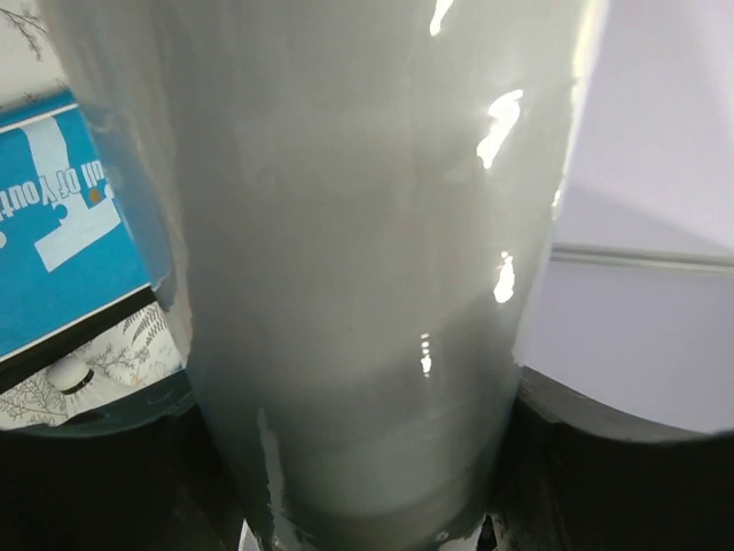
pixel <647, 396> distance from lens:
78.7 cm
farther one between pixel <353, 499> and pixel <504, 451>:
Pixel <504, 451>
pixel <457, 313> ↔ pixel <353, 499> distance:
3.7 cm
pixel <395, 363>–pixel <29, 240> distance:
34.8 cm
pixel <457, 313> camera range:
6.2 cm
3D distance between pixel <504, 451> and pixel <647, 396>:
85.3 cm
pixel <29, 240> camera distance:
31.0 cm
